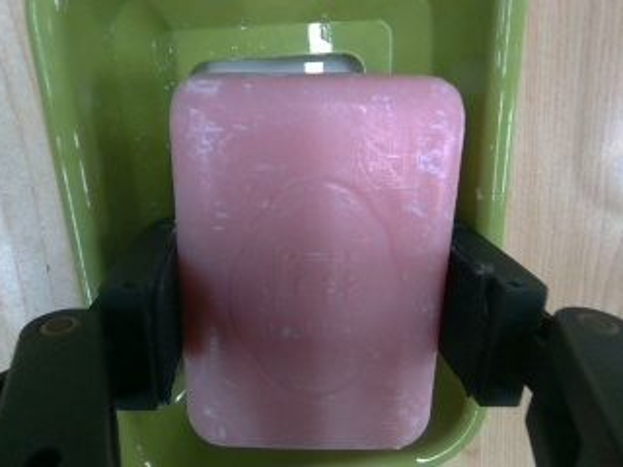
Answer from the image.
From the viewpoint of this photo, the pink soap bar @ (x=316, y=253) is 6.5 cm away.
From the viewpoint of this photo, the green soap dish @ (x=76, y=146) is 7.4 cm away.
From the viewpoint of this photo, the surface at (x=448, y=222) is 6.8 cm away.
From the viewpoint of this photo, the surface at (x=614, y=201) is 13.7 cm away.
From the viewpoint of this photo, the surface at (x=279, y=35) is 10.0 cm away.
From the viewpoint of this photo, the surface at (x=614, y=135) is 13.1 cm away.
